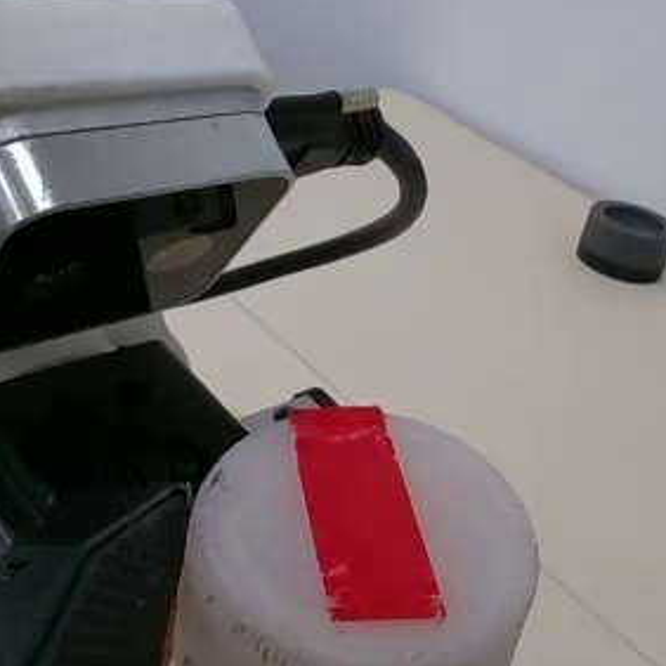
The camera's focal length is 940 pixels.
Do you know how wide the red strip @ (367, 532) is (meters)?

0.011 m

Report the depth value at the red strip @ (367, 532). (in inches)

4.0 in

